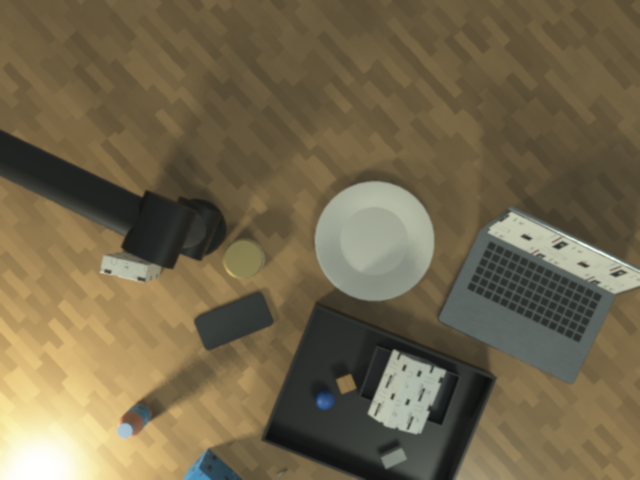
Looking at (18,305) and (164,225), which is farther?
(18,305)

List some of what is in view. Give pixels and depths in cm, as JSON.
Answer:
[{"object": "box", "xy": [406, 392], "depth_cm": 182.4}, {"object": "phone", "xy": [233, 321], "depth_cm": 191.4}]

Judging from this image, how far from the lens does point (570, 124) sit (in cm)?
191.3

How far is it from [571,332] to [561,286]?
9.9 centimetres

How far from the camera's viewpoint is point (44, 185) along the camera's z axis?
1.486 m

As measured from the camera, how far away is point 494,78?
1.910m

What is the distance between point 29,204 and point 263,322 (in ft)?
1.819

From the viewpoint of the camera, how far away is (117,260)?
5.772 feet

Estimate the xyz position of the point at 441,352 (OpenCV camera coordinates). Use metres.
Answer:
(0.256, 0.237, 1.910)

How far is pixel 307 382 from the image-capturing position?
75.68 inches

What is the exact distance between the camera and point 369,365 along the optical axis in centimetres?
189.1

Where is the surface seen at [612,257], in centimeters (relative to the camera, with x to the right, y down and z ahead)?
(55.4, 3.3, 171.8)

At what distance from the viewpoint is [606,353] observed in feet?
6.311

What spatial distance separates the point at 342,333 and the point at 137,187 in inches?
20.96

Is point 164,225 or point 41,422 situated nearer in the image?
point 164,225

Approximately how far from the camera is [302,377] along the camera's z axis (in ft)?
6.306

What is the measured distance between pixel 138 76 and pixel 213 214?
0.365 m
